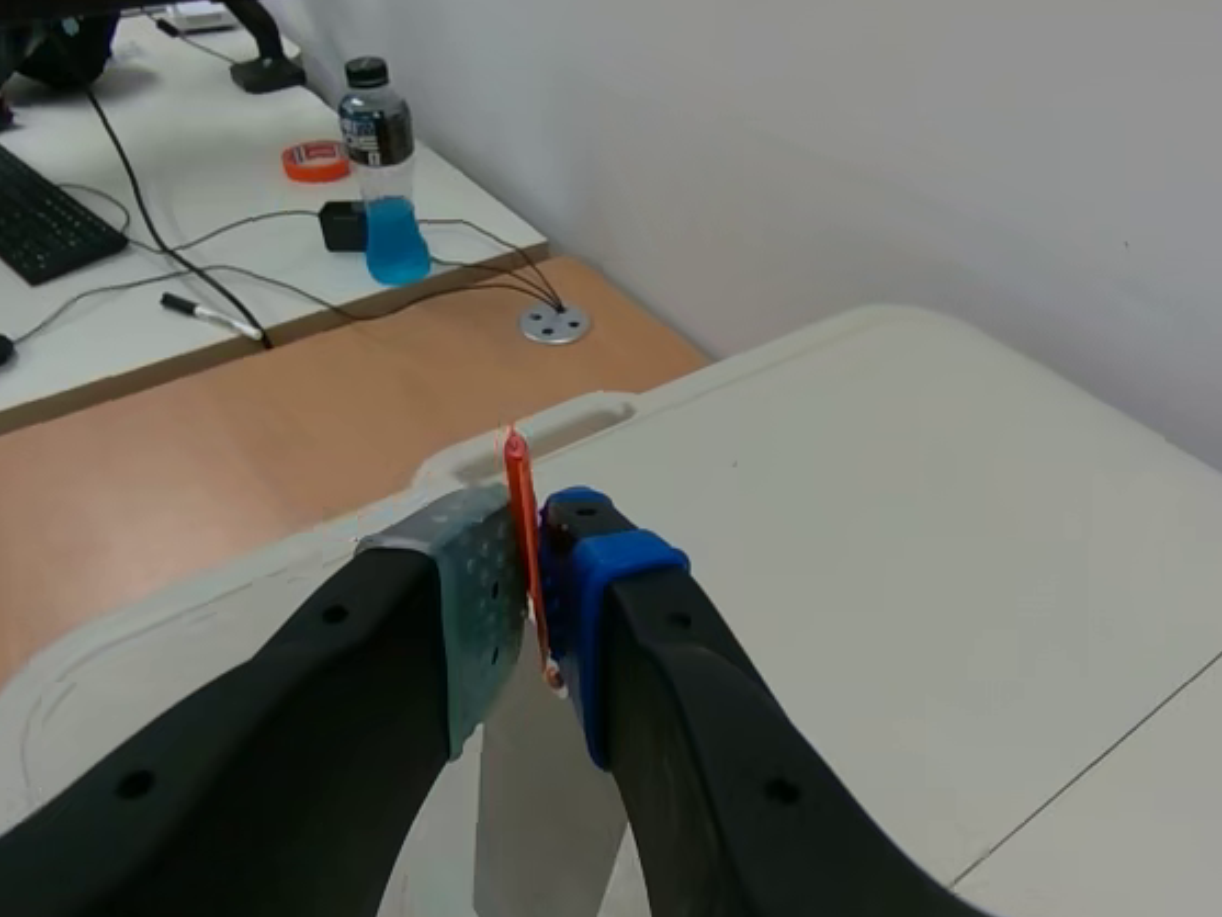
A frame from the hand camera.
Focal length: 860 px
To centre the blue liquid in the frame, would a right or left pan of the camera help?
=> left
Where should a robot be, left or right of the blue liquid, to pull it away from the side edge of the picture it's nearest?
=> right
